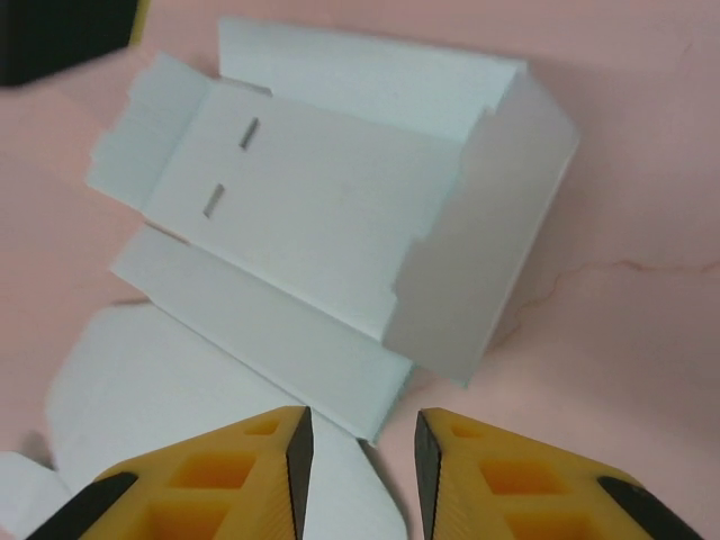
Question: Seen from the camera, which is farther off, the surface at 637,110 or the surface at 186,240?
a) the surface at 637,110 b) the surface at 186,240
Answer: b

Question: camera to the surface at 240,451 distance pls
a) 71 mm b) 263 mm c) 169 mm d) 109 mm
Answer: a

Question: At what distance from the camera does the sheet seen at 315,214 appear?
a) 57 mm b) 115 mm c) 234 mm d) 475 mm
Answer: c

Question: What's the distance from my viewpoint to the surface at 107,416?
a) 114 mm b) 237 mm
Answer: b

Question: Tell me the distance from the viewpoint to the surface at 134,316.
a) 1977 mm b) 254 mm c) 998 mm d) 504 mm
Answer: b

